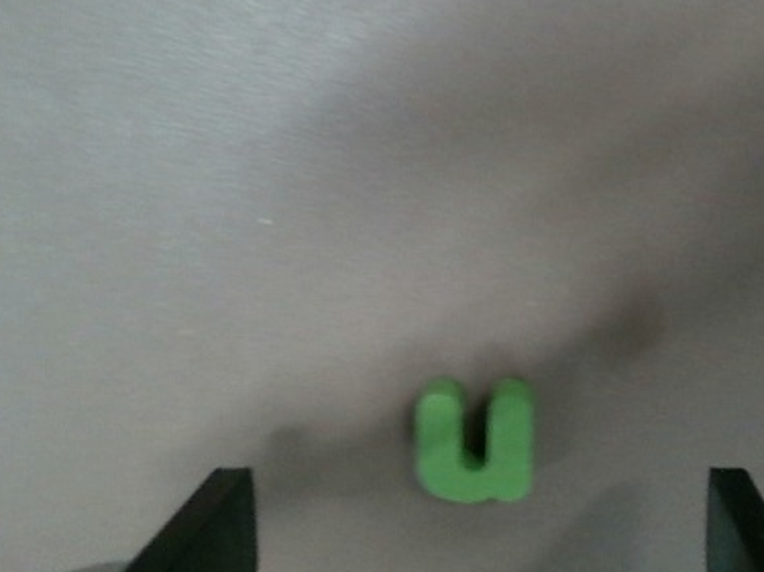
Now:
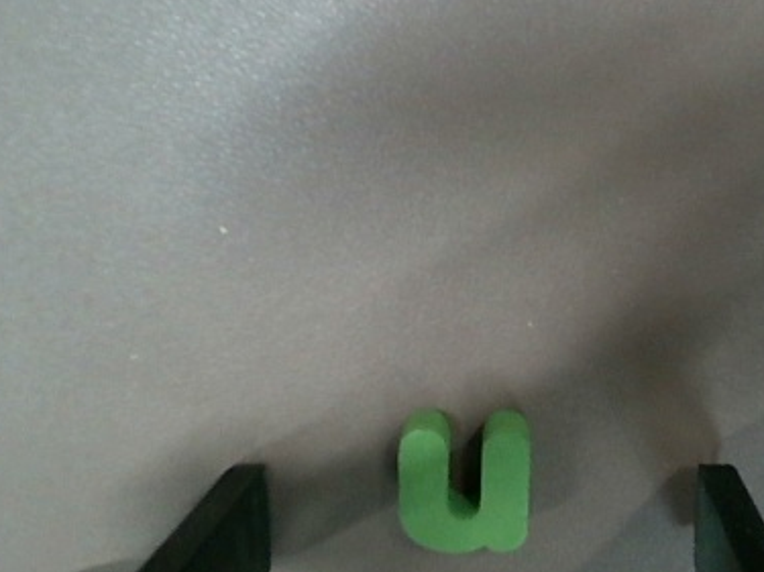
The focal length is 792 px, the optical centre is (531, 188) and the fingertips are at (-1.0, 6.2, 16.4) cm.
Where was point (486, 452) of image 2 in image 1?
[492, 414]
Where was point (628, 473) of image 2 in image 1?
[620, 433]
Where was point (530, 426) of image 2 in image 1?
[532, 392]
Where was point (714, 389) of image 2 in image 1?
[693, 361]
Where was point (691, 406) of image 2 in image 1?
[675, 375]
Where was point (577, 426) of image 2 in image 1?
[575, 392]
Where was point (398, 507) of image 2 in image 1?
[415, 463]
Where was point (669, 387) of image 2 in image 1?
[656, 358]
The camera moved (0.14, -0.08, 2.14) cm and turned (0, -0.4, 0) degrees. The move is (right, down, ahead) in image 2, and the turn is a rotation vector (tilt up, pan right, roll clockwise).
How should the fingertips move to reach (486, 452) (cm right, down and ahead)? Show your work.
Same point in image 1: (492, 414)
Lens distortion: small
Corrected for the turn = (492, 414) rotated by (0, 0.4, 0) degrees = (498, 414)
Disparity in y = 414 - 452 = -38 px
Pixels from centre = 414 - 188 = 226 px
Depth = (focal length * move down - pixels from centre * move ahead) / disparity = (792 * (-0.08) - 226 * 2.14) / (-38) = (-63.36 - 483.64) / (-38) = -547 / (-38) = 14.4 cm
Right of the camera = (x - centre x) * depth / focal length = (486 - 531) * 14.4 / 792 = -0.8 cm
Down from the camera = (y - centre y) * depth / focal length = (452 - 188) * 14.4 / 792 = 4.8 cm
From the fingertips = (right, down, depth) - fingertips = (-0.8, 4.8, 14.4) - (-1.0, 6.2, 16.4) = (0.2, -1.4, -2.0) cm
Between the fingers? maybe
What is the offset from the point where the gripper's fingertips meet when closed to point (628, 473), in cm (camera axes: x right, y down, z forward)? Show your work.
Same point in image 1: (620, 433)
Lens distortion: small
Corrected for the turn = (620, 433) rotated by (0, 0.4, 0) degrees = (626, 433)
Disparity in y = 433 - 473 = -40 px
Pixels from centre = 433 - 188 = 245 px
Depth = (focal length * move down - pixels from centre * move ahead) / disparity = (792 * (-0.08) - 245 * 2.14) / (-40) = (-63.36 - 524.3) / (-40) = -587.66 / (-40) = 14.7 cm
Right of the camera = (x - centre x) * depth / focal length = (628 - 531) * 14.7 / 792 = 1.8 cm
Down from the camera = (y - centre y) * depth / focal length = (473 - 188) * 14.7 / 792 = 5.3 cm
From the fingertips = (right, down, depth) - fingertips = (1.8, 5.3, 14.7) - (-1.0, 6.2, 16.4) = (2.8, -0.9, -1.7) cm
Between the fingers? maybe
